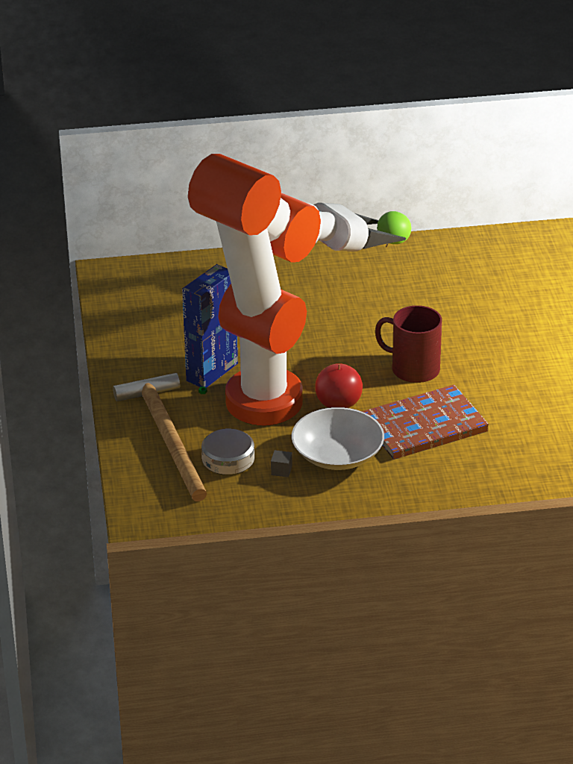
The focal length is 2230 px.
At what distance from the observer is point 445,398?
12.232 feet

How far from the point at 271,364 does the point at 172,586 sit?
559 mm

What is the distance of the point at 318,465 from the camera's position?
11.750 feet

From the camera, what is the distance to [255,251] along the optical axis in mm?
3489

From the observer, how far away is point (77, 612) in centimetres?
451.8

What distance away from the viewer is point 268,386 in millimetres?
3682

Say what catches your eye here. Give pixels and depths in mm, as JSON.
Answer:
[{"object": "cube", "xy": [281, 463], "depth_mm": 3576}, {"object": "mug", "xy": [414, 342], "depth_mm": 3742}]

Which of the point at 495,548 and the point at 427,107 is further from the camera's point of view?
the point at 427,107

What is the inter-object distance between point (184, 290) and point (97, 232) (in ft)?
1.467

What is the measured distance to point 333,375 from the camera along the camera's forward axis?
3.691m

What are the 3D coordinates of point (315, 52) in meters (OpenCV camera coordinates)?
(0.083, -0.946, 6.406)

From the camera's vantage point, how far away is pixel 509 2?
6.644m

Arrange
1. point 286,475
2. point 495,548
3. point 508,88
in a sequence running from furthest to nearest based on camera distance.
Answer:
point 508,88, point 286,475, point 495,548

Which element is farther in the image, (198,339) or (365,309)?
(365,309)

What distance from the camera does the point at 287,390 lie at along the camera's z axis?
12.200 ft

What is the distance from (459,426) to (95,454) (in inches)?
38.37

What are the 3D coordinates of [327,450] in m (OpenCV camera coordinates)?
(0.068, 0.111, 3.639)

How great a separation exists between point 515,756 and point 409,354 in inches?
27.37
